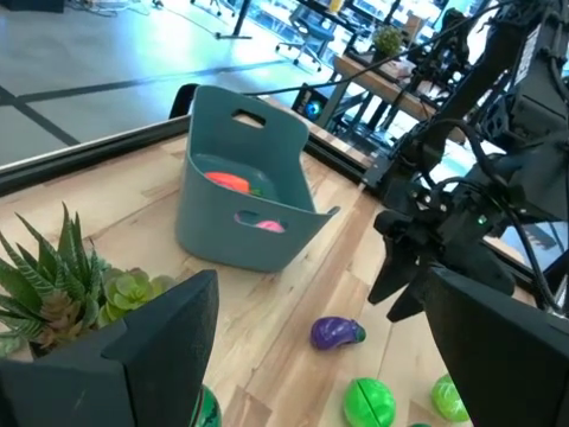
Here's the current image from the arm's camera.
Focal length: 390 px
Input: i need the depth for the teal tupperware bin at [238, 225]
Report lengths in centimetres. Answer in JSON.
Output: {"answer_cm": 42.0}
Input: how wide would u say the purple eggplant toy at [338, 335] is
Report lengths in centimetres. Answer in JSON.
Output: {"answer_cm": 3.5}
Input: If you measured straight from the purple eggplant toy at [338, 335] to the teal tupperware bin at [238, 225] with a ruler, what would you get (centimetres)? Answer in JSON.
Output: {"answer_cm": 16.4}
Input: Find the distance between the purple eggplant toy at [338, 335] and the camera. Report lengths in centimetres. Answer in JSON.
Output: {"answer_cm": 42.7}
